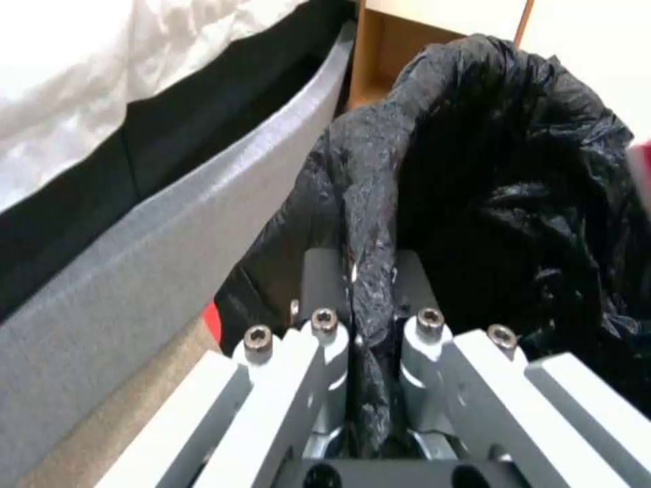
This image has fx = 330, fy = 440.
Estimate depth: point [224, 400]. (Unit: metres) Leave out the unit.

0.077

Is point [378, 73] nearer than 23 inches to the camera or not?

no

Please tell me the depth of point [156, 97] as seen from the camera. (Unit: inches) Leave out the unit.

15.5

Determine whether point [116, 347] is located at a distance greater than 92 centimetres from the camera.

no

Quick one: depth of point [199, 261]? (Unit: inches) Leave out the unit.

20.1

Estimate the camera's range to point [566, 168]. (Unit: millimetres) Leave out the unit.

183

